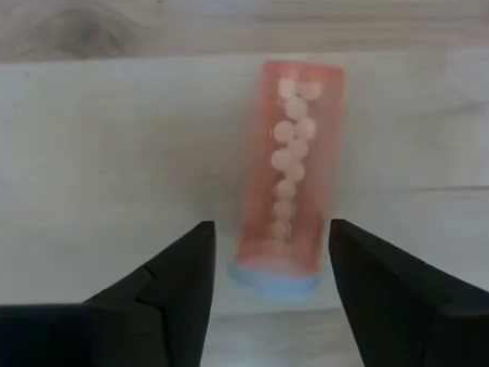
How far must the arm move sideways so the gripper is aligned with the red bottle @ [285, 172]?
It comes to 4 millimeters to the right.

Distance between end-effector fingertips and the white cap @ [272, 280]?
19 millimeters, roughly.

I want to know how far the red bottle @ [285, 172] is from the camera.
That's 110 millimeters.

Looking at this wrist-camera photo, should the end effector go up or down to be pointed right at the red bottle @ [285, 172]?
In the picture, up.

